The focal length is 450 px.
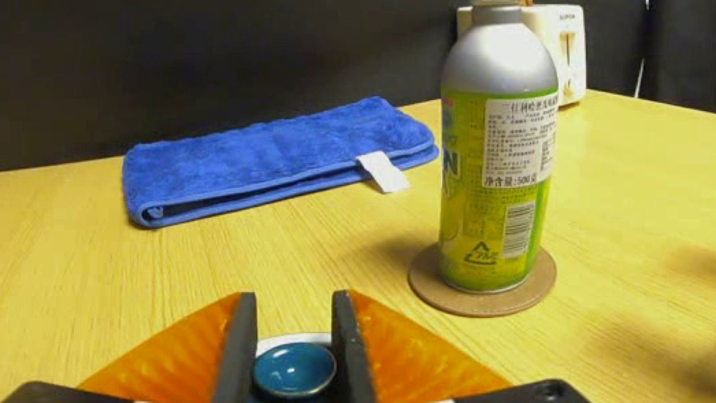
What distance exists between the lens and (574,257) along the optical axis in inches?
10.56

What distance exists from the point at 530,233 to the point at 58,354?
0.882 ft

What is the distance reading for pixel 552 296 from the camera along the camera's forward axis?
23.7 cm

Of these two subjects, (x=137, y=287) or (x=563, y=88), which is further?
(x=563, y=88)

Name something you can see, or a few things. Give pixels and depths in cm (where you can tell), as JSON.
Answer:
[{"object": "round cork coaster", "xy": [485, 304], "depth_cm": 23.5}, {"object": "blue teacup lid", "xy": [295, 374], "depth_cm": 11.4}, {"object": "folded blue towel", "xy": [274, 155], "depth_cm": 44.3}, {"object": "wooden table", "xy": [6, 278], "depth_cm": 25.5}, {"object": "silver-and-green water bottle", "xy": [496, 144]}]

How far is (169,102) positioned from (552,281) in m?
0.475

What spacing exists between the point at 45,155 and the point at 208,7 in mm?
305

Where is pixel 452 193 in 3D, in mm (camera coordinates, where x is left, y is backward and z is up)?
(-49, -225, 3)

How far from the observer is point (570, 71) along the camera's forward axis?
0.559 meters

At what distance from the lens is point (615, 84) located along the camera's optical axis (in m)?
0.682

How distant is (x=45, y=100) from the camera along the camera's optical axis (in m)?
0.412

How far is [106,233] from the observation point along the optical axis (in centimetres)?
33.7

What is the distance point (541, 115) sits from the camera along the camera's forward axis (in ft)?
0.602

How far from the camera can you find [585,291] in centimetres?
23.5

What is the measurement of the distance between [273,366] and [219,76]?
479 millimetres

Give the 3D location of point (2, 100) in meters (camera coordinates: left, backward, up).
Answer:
(0.419, -0.381, 0.109)

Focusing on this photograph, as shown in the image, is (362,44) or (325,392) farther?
(362,44)

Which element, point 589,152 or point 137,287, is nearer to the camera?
point 137,287
